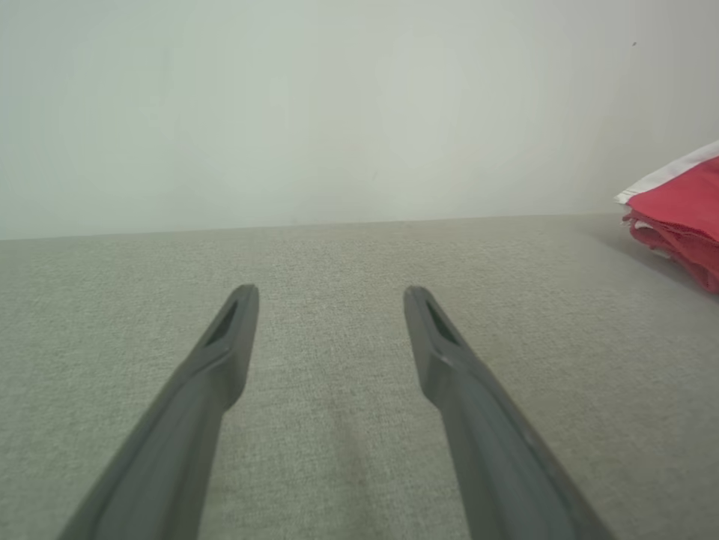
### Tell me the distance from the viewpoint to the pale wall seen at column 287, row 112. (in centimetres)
46.1

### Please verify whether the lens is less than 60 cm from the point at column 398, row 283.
Yep.

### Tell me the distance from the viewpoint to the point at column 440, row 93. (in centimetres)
51.4

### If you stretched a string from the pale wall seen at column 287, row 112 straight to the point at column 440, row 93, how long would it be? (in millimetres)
209

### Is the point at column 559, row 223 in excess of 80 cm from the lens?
Nope.

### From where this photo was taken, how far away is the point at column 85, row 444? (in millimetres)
130

